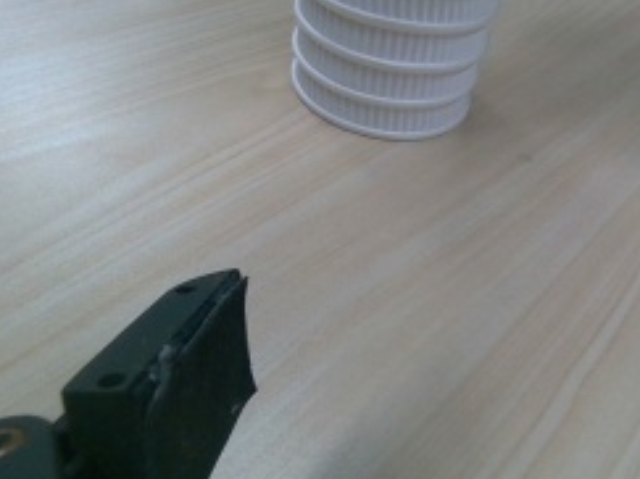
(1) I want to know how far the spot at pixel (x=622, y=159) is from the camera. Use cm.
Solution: Approx. 23.5 cm
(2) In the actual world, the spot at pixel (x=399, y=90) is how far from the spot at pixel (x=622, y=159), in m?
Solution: Approx. 0.106 m
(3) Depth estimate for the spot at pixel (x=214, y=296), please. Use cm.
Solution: Approx. 8.7 cm
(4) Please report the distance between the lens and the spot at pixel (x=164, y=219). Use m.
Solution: Approx. 0.190 m
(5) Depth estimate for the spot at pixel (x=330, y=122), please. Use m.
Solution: Approx. 0.233 m
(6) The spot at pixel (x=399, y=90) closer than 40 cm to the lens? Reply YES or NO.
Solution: YES
